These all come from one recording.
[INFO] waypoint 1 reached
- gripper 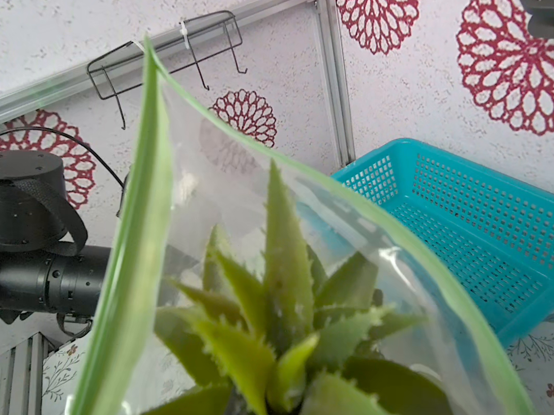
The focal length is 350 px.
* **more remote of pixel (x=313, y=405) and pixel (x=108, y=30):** pixel (x=108, y=30)
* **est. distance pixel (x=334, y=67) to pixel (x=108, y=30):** 43.6 centimetres
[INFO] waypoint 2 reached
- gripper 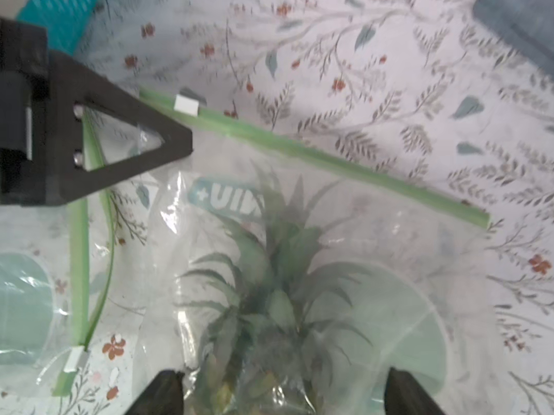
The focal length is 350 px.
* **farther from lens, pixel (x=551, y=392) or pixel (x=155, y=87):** pixel (x=155, y=87)
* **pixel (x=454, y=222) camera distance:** 27.6 centimetres
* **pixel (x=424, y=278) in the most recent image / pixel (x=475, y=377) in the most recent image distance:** 6.9 centimetres
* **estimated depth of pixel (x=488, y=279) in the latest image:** 26.1 centimetres
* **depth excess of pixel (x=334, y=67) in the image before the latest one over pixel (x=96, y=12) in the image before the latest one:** 21.9 centimetres
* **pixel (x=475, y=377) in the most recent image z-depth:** 24.2 centimetres
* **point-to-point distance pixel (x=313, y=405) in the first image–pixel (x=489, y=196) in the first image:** 56.4 centimetres
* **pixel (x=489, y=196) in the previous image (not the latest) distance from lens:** 53.1 centimetres
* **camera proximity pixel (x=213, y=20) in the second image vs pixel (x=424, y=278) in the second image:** pixel (x=424, y=278) in the second image
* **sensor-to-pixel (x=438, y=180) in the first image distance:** 60.8 centimetres
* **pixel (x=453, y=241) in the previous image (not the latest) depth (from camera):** 57.6 centimetres
